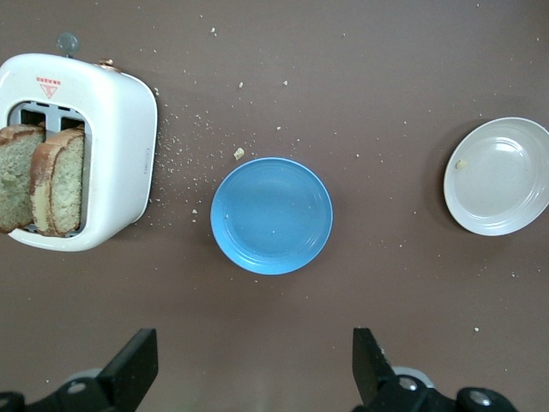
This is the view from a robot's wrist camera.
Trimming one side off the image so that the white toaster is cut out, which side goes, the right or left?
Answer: left
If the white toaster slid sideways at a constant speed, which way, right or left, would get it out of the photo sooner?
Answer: left
